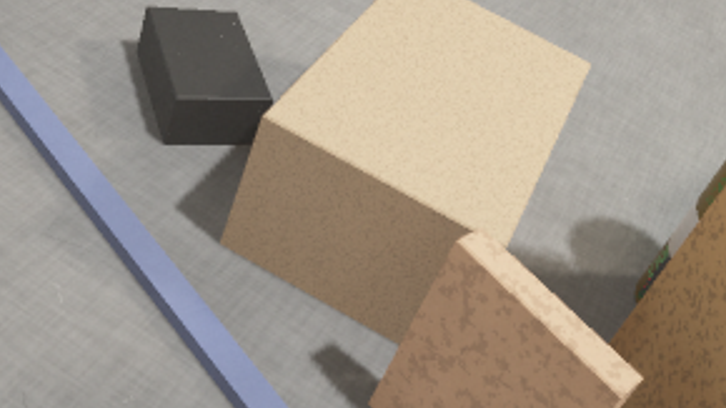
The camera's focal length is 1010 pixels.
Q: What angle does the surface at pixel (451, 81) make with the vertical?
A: about 90°
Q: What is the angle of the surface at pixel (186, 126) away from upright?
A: about 0°
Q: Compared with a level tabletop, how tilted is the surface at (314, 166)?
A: about 90°
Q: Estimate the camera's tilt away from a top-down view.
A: about 49°
